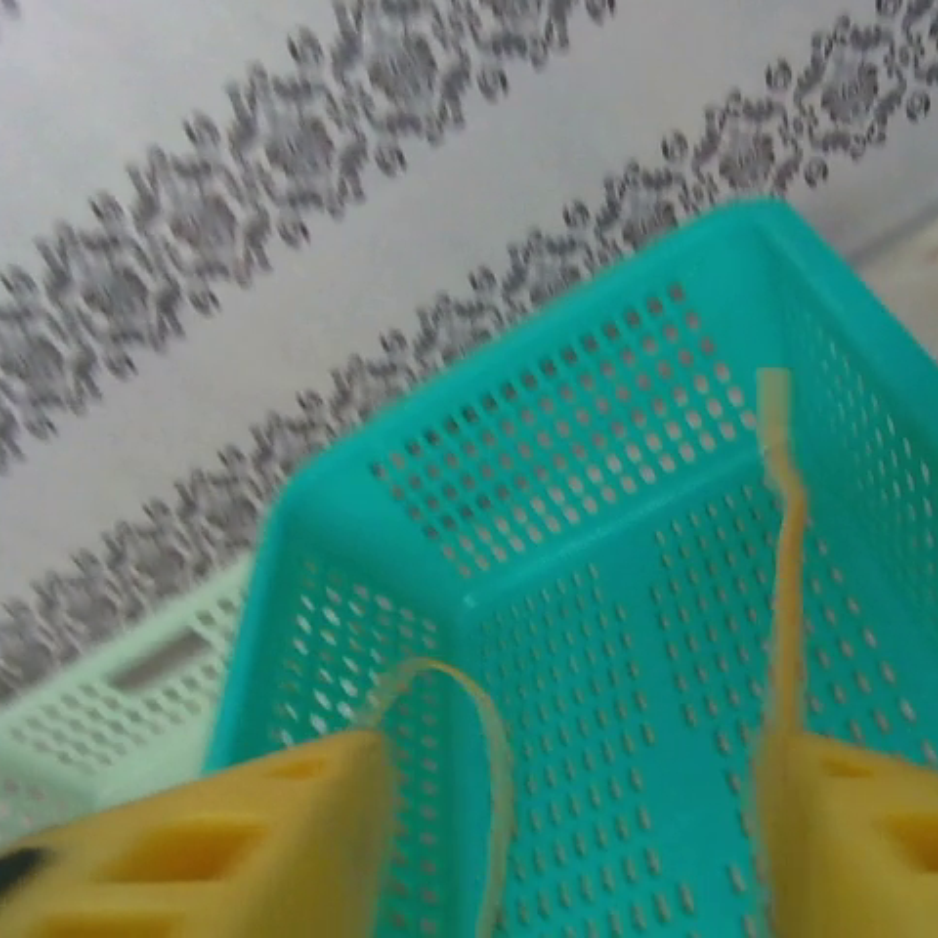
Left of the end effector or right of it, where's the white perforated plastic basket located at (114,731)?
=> Left for the white perforated plastic basket located at (114,731).
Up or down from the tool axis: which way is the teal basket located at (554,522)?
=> In the gripper's own frame, pointing straight at the teal basket located at (554,522) requires the gripper to move down.
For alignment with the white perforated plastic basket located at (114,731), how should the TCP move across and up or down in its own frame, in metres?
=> In the tool frame, pointing the fingers straight at the white perforated plastic basket located at (114,731) calls for a shift of 0.26 m to the left and 0.25 m down.
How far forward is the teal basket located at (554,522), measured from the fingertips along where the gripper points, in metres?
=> 0.26 m from the fingertips.
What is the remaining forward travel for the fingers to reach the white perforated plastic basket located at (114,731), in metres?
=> That'd be 0.26 m.
